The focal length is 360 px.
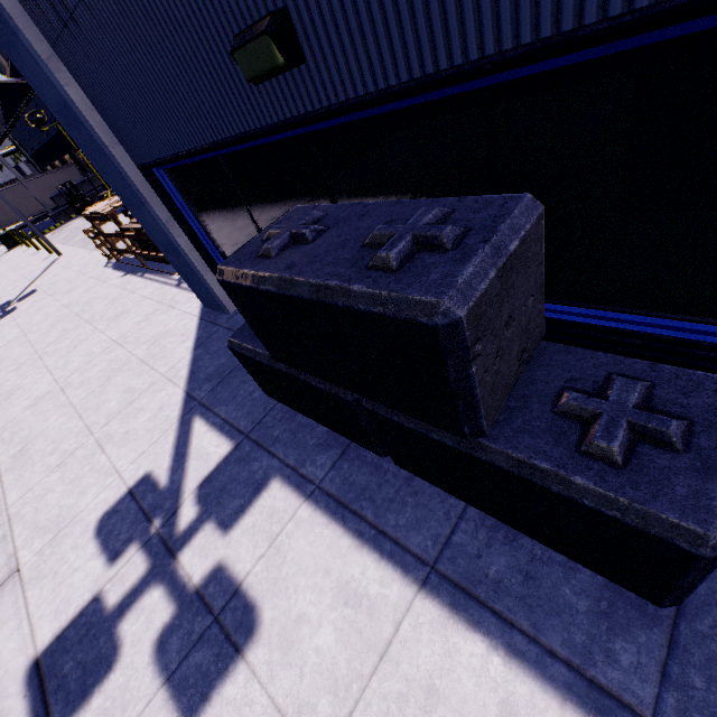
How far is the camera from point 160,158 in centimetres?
439

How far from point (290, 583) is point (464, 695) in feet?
4.55

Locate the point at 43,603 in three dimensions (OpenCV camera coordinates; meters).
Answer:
(-3.08, 2.39, 3.51)

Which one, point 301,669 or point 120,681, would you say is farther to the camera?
point 120,681

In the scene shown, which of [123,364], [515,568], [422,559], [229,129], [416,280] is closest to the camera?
[416,280]

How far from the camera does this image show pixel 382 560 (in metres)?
2.71

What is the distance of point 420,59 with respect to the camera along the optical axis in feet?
6.26

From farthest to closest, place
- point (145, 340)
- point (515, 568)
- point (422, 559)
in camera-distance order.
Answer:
point (145, 340) > point (422, 559) > point (515, 568)

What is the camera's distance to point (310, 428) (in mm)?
3895

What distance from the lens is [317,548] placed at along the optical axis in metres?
2.95

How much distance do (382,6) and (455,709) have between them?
150 inches

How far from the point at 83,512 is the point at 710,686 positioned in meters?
5.53

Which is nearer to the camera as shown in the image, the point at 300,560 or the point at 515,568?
the point at 515,568

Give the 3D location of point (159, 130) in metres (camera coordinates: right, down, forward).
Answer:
(-2.20, -2.52, 3.96)

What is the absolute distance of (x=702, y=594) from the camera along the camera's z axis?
6.58 feet

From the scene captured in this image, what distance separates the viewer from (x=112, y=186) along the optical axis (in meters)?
5.49

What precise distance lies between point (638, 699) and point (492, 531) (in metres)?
1.01

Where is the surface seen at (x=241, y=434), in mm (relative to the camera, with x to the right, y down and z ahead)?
(-1374, 887, 4207)

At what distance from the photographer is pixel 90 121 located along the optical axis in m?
4.51

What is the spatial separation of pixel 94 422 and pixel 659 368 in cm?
679

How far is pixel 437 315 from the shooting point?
1.43 meters

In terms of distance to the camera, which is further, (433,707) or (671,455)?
(433,707)

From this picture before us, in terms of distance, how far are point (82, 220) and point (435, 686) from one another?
33.1m
